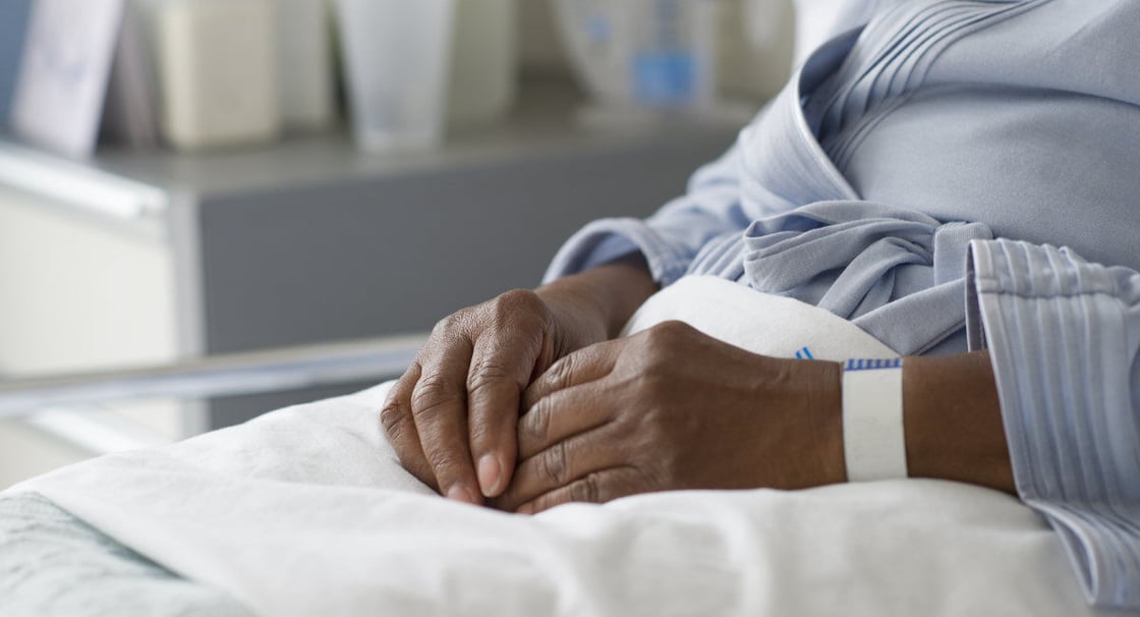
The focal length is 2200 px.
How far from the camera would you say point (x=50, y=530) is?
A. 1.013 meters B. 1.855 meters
A.
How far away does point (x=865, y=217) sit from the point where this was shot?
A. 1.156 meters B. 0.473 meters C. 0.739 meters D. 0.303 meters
A.
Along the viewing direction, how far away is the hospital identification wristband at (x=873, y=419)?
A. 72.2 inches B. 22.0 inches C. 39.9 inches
C.
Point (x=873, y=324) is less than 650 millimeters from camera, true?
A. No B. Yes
A.
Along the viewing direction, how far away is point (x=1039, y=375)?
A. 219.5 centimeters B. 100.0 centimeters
B.
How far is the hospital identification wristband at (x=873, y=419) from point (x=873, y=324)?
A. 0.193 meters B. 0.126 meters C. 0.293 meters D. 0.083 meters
D.
